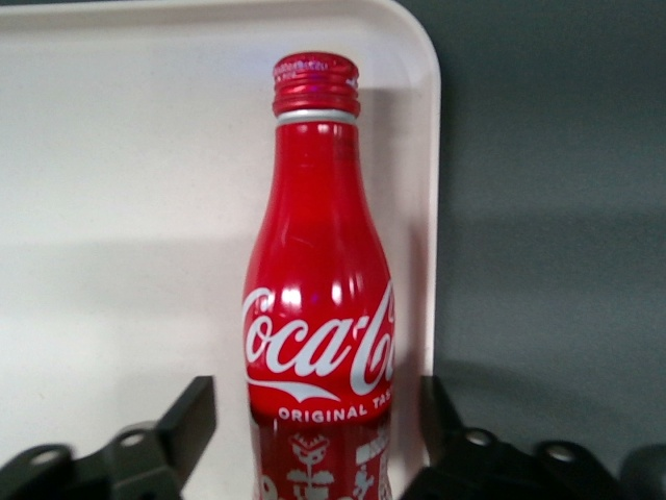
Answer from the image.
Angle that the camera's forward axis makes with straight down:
9 deg
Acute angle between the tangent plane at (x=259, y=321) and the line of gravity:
56 deg
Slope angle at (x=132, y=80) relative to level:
0 deg
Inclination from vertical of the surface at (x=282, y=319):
78 deg
